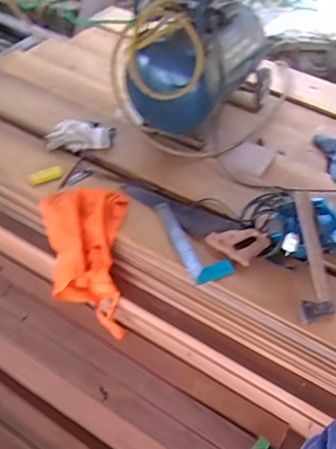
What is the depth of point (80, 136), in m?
1.471
